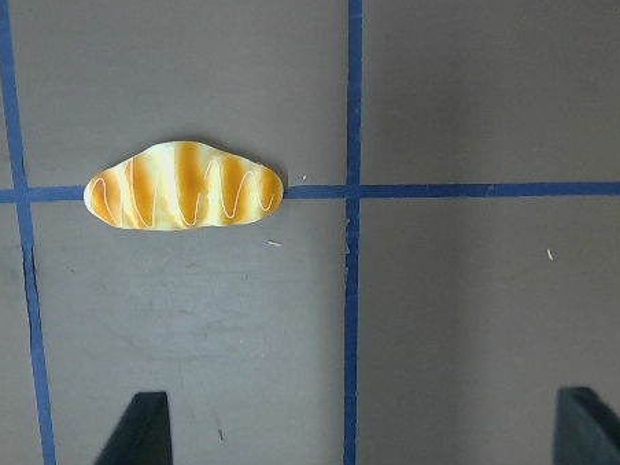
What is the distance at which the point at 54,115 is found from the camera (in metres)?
0.45

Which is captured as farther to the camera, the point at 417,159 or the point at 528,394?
the point at 528,394

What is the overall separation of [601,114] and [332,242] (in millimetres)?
209

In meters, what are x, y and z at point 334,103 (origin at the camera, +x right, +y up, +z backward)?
(0.017, 0.089, -0.447)

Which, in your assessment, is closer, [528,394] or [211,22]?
[211,22]

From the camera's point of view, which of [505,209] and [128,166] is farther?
[505,209]

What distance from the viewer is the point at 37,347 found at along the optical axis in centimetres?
48.7

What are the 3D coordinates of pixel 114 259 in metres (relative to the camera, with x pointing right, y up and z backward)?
(-0.143, -0.020, -0.471)

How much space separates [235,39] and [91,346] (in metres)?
0.25

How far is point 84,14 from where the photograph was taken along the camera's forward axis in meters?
0.43

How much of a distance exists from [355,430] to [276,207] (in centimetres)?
19.1

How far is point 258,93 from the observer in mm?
446

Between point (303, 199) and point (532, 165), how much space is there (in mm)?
165

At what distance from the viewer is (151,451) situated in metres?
0.12

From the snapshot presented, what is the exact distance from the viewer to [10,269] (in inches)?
18.62

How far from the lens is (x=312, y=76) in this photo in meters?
0.44

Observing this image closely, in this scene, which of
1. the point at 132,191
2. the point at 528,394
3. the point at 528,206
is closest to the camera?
the point at 132,191

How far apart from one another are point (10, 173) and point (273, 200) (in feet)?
0.62

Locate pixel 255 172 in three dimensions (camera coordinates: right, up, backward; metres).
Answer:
(-0.037, 0.041, -0.438)

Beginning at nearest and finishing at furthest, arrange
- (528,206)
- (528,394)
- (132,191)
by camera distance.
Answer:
(132,191)
(528,206)
(528,394)

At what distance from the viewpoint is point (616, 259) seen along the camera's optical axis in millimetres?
471

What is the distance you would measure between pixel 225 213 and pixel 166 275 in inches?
2.96

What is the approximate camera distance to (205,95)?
44.6 cm
